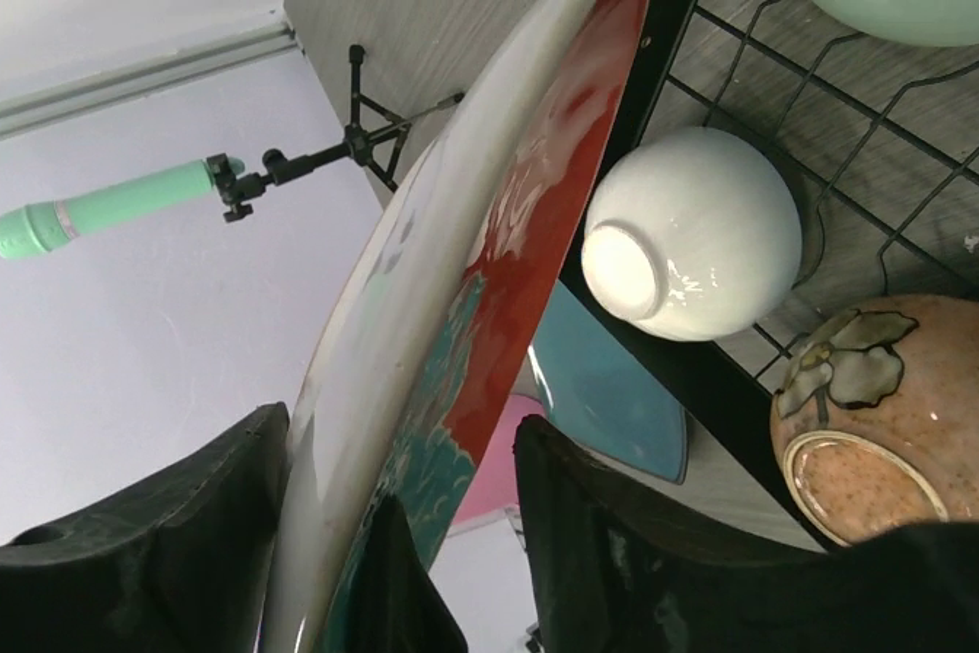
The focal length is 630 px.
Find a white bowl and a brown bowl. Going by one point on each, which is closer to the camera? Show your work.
White bowl: pixel (689, 251), depth ≈ 29.8 cm
Brown bowl: pixel (901, 400), depth ≈ 24.1 cm
Depths: 24.1 < 29.8
Closer: brown bowl
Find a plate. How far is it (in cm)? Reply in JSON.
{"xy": [612, 408], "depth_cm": 53.1}
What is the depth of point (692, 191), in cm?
29.7
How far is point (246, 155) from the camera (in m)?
0.847
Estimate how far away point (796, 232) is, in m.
0.301
